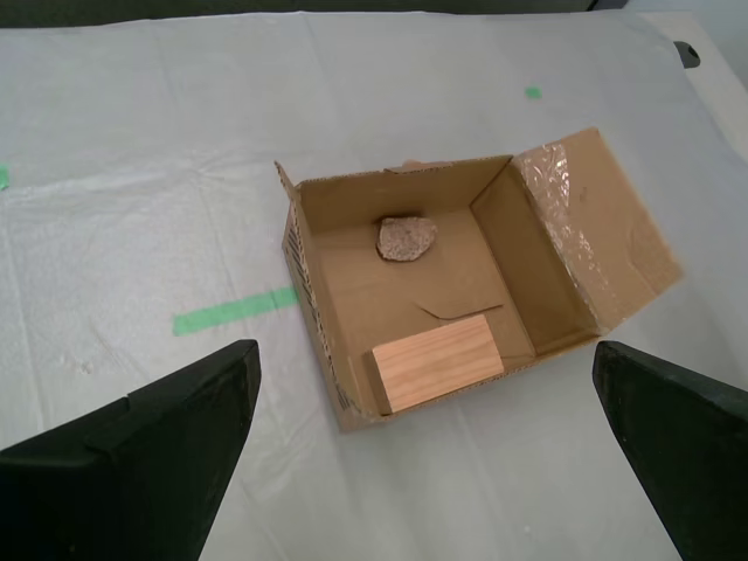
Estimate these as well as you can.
* **the wooden block breadth:** 2.4 in
* **the wooden block size along longest axis:** 5.1 in
* **the rock measured width:** 2.4 in
